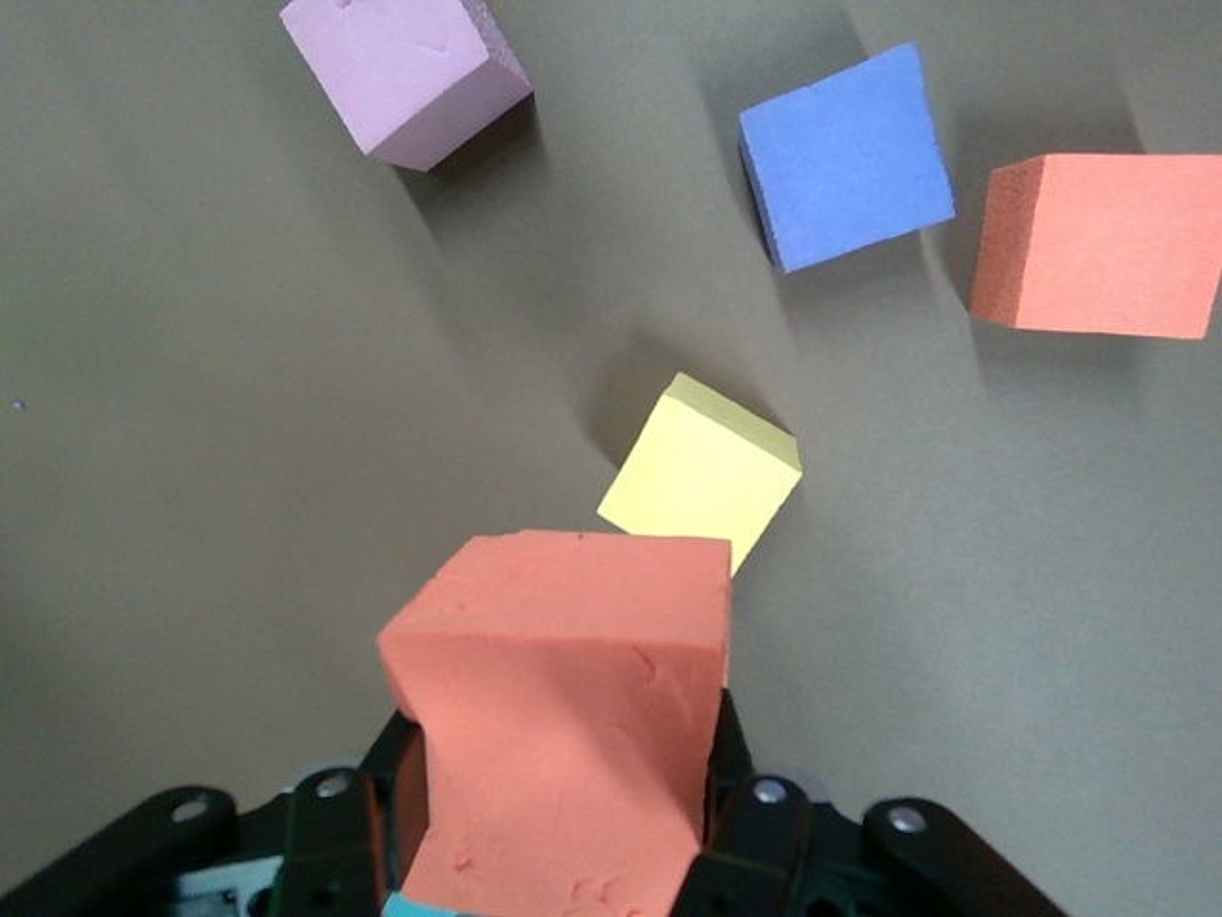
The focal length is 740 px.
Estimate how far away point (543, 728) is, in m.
0.13
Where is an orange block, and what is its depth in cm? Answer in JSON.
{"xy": [564, 736], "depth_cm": 13.0}
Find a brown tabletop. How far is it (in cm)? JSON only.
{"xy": [231, 480], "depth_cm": 40.9}
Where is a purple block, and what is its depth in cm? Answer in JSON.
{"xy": [398, 73], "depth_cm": 27.5}
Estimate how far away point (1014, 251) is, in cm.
27.0
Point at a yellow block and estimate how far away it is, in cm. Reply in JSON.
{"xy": [697, 472], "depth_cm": 30.0}
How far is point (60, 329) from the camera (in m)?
0.40
